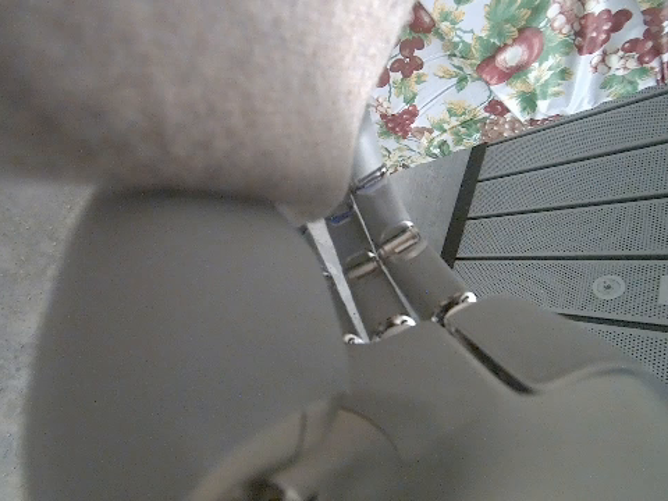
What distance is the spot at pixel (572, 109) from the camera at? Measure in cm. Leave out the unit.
53.8
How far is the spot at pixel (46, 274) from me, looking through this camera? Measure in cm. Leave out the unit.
53.4
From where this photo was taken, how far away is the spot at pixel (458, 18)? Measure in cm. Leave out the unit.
49.2
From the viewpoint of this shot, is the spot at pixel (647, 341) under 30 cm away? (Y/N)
N
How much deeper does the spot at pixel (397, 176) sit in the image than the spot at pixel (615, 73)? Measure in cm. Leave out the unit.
59.6
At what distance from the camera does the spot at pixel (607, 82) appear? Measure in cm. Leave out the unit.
49.6
